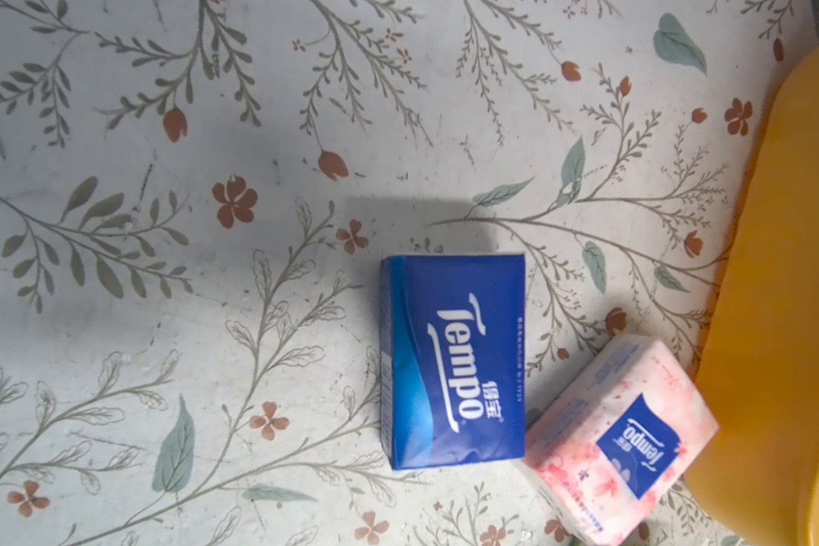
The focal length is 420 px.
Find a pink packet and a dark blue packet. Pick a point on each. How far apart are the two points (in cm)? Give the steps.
Pink packet: pixel (619, 433), depth ≈ 16.6 cm
Dark blue packet: pixel (454, 361), depth ≈ 14.9 cm
Difference across the image ≈ 7.4 cm
Depth difference = 16.6 - 14.9 = 1.7 cm
Straight-line distance = √(difference across the image² + depth difference²) = √(7.4² + 1.7²) = 7.6 cm
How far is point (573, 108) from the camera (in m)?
0.180
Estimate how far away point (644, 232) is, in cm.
19.3
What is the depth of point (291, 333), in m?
0.164
